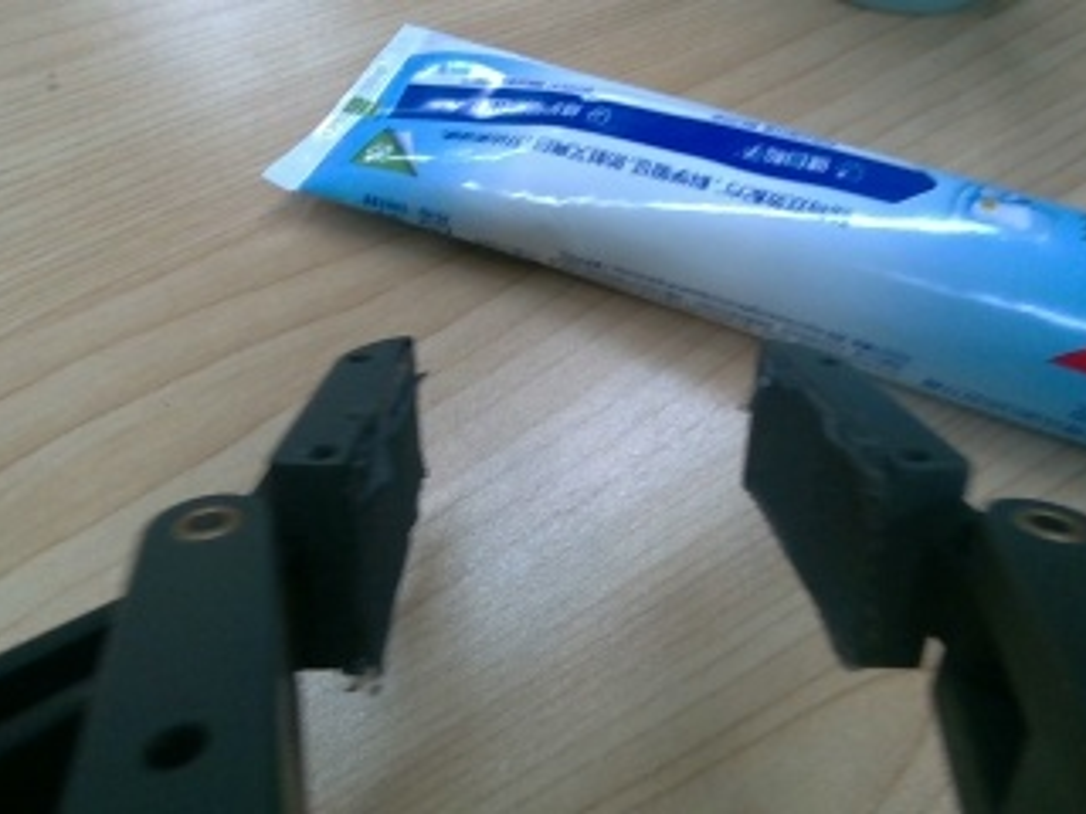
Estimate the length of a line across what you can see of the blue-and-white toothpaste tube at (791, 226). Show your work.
Physical span: about 3.6 cm
Edge pixels: (760, 332), (817, 141)
Span in the image = sqrt((817 - 760)^2 + (332 - 141)^2) = 199 px
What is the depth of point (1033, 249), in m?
0.12
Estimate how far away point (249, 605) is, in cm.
6.2
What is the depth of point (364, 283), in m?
0.15
